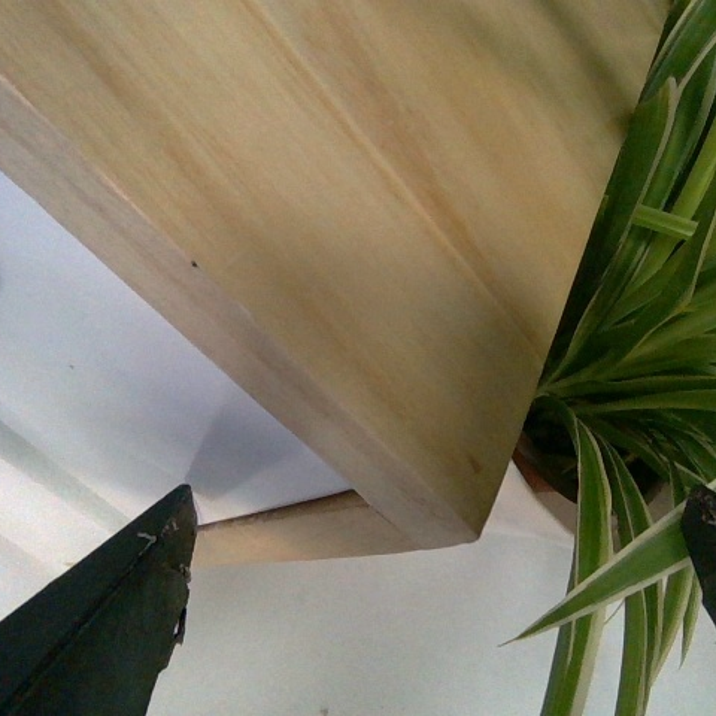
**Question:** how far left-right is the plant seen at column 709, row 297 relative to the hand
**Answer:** For the plant seen at column 709, row 297: 0.09 meters to the right.

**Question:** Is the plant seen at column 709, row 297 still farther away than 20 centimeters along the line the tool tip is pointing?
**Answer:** nope

